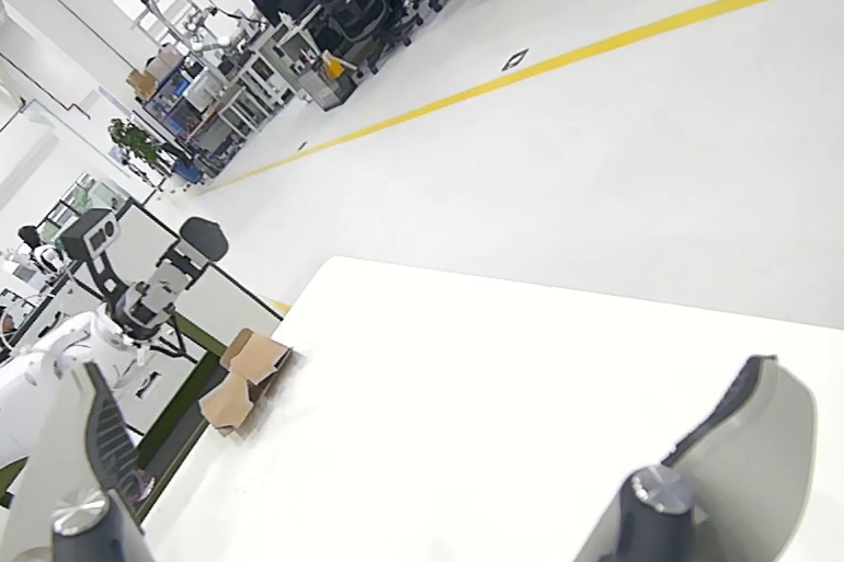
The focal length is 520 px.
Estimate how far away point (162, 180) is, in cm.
572.6
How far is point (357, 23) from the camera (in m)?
3.602
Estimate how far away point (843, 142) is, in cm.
106.3
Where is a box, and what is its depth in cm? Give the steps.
Pixel: (252, 359)
Edges: (209, 422), (267, 338)
Size in pixels = sqrt((267 - 209)^2 + (422 - 338)^2) = 102 px
Physical size ≈ 14.3 cm
Distance from the camera = focal length * physical size / size in pixels = 520 * 14.3 / 102 = 72.9 cm
